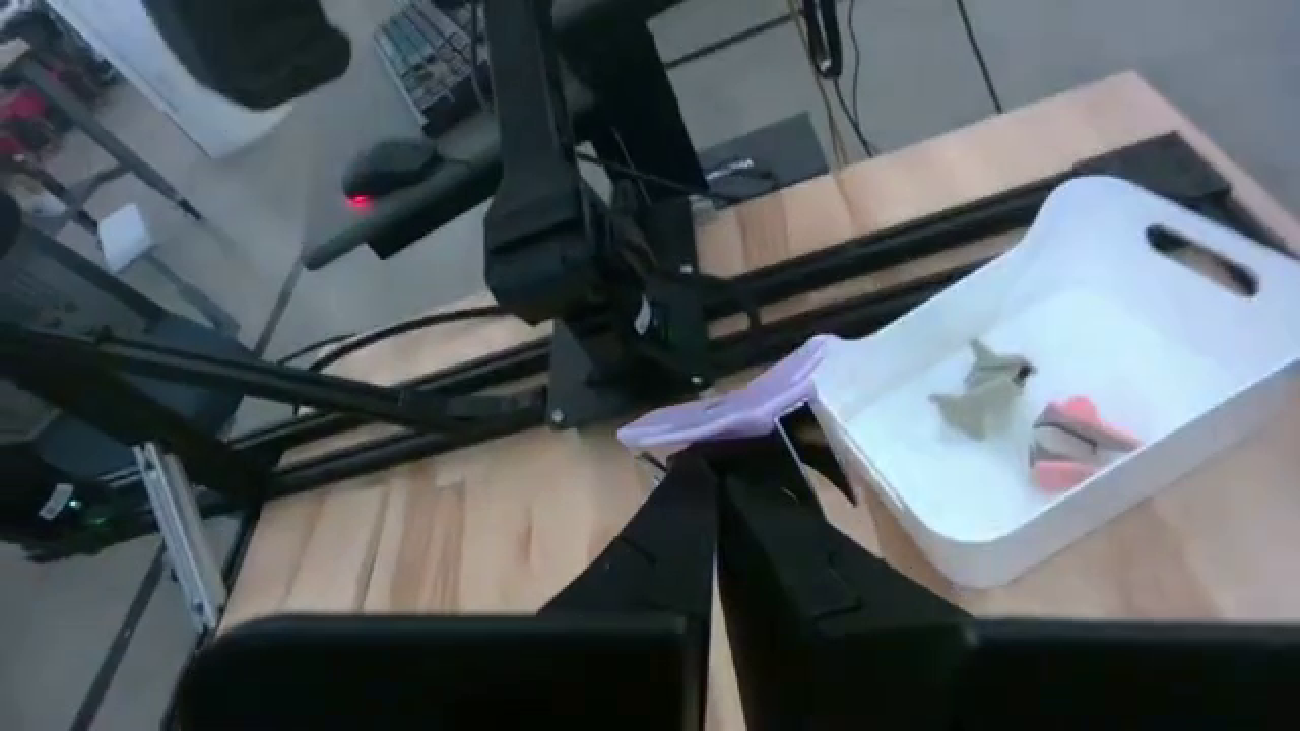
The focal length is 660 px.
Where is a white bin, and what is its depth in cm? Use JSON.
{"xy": [1144, 338], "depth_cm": 35.5}
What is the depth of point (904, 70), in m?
2.056
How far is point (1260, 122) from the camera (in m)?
1.446
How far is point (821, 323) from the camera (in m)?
0.449
